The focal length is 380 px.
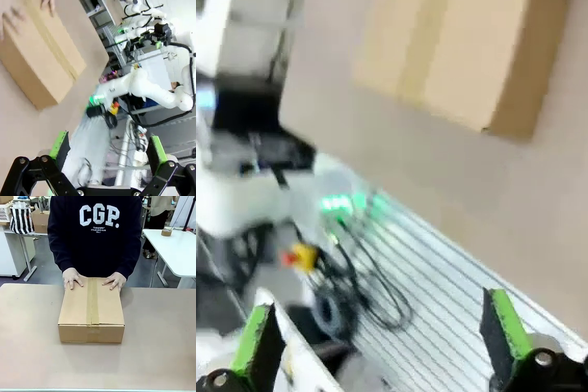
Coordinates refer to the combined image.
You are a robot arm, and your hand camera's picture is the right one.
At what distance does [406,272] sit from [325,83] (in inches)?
16.72

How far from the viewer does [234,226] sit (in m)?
0.675

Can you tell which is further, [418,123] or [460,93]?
[418,123]

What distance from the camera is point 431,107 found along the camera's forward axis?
425 millimetres

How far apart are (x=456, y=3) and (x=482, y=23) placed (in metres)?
0.049

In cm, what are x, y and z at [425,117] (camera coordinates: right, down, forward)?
(5.2, -12.3, 57.7)

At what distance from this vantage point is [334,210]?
870 mm

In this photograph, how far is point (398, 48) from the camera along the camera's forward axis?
1.505 ft

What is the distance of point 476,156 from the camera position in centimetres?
51.0

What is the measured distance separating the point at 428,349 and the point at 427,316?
69 millimetres

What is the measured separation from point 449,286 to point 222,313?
7.434ft

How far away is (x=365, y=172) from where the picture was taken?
2.221ft

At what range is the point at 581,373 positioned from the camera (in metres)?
0.088

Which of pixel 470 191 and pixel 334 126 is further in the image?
pixel 334 126

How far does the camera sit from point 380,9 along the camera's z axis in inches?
19.06

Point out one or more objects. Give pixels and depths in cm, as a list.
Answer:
- box (468, 35): 38.3 cm

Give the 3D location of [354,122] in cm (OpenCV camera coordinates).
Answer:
(-6.9, -13.9, 69.9)

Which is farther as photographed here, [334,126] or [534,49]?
[334,126]
